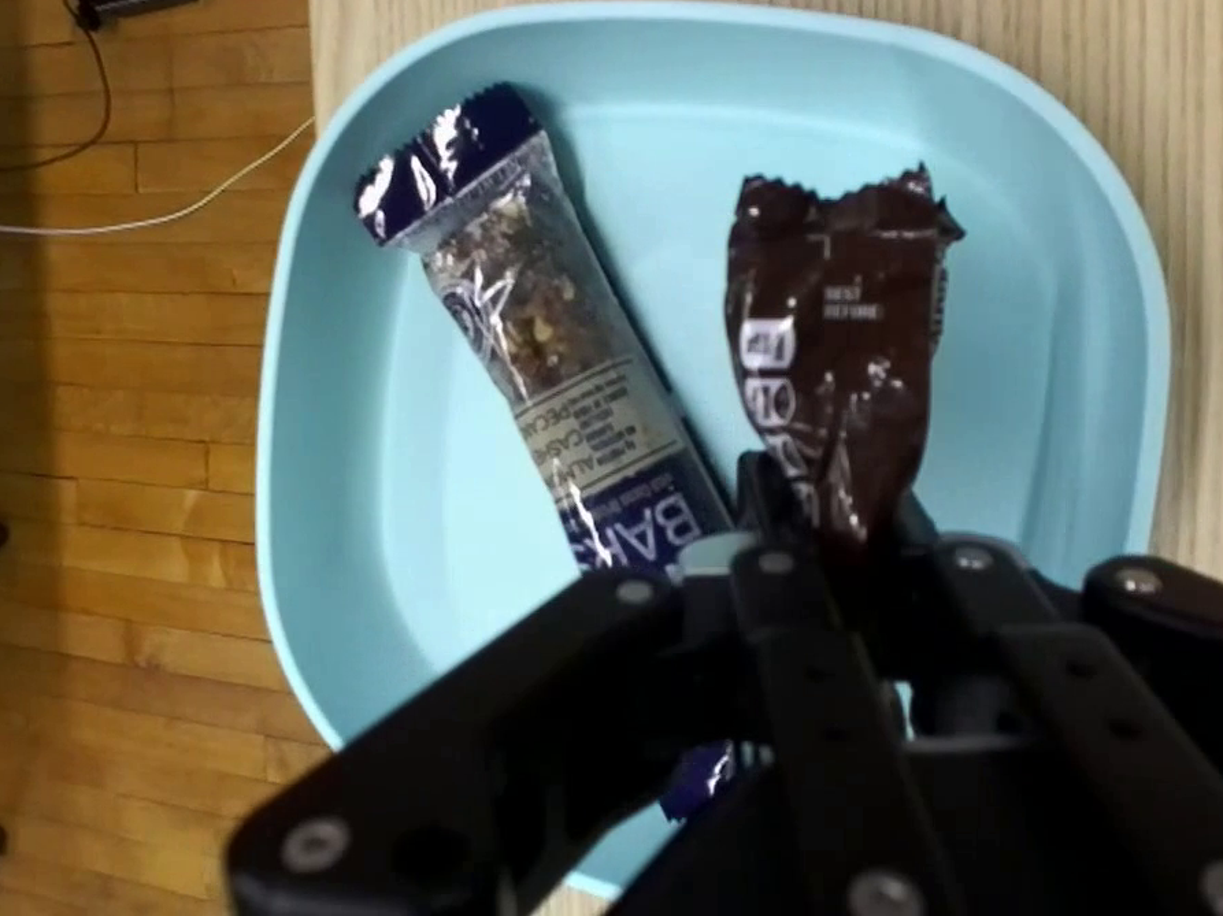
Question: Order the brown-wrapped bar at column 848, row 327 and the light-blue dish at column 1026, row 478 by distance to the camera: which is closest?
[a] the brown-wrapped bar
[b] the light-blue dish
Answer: a

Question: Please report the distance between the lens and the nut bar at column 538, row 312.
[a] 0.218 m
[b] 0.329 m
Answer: a

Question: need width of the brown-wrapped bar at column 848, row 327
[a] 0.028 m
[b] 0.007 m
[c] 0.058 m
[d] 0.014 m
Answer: a

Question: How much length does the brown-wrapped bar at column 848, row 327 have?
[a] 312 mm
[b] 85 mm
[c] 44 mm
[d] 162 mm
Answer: c

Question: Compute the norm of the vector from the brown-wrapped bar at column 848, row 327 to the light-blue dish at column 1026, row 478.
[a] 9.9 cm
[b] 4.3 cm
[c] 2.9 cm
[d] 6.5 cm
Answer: a

